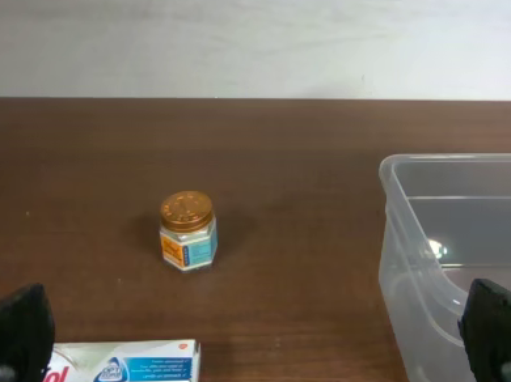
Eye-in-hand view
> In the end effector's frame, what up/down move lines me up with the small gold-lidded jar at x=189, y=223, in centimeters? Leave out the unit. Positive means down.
11.4
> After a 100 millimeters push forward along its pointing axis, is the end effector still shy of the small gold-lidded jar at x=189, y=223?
Yes.
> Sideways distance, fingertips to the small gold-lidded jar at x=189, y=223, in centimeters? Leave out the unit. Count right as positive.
-5.5
